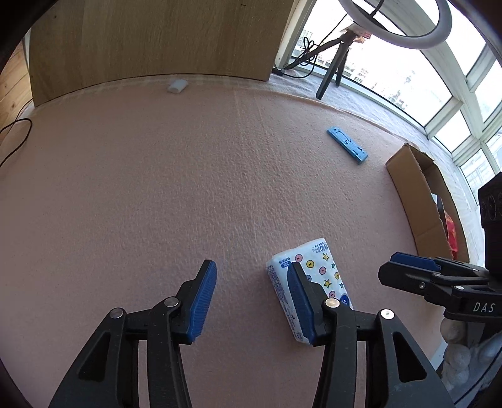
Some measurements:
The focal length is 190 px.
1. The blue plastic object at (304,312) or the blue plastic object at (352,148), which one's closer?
blue plastic object at (304,312)
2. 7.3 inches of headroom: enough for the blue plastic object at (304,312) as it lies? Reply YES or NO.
YES.
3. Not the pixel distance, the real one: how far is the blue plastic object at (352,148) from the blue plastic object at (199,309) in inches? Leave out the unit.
12.0
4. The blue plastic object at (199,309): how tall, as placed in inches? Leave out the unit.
2.9
